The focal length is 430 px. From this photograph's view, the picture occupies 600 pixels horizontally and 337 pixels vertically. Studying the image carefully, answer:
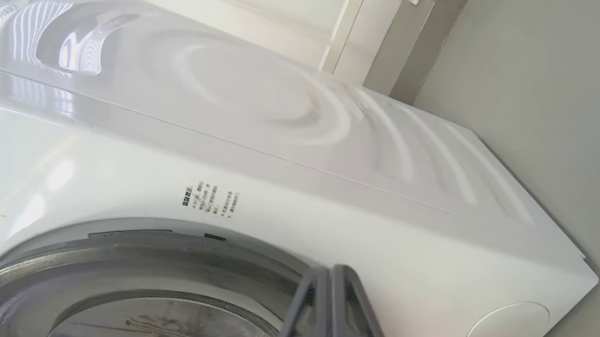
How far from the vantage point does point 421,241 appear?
0.45 meters

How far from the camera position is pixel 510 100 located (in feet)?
2.79

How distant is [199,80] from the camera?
571 millimetres

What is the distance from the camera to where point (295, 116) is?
1.920 feet

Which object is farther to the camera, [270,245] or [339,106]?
[339,106]

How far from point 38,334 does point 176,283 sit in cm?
18.3

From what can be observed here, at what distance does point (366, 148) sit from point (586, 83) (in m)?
0.39

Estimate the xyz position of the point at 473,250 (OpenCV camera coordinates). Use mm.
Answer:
(190, 89, 457)

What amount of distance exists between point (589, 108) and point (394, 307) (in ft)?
1.47

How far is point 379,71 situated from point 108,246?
1.16 metres

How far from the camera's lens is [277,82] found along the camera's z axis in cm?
68.6

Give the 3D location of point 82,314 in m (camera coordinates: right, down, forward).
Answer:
(-0.240, 0.159, 0.453)

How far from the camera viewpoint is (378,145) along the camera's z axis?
0.60 metres

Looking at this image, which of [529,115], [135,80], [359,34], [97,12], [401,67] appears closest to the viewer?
[135,80]

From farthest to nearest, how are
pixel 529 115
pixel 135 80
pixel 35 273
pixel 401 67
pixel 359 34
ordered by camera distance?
pixel 359 34 > pixel 401 67 > pixel 529 115 > pixel 135 80 > pixel 35 273

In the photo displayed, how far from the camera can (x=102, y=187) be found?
402 millimetres

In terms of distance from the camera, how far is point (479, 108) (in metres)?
0.94

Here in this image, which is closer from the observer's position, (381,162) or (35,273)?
(35,273)

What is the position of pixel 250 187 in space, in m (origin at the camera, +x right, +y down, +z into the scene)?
(-0.048, 0.018, 0.408)

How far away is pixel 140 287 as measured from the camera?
425 mm

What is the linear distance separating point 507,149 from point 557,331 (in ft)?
1.19

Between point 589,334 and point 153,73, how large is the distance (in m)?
0.64

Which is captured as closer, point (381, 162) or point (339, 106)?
point (381, 162)
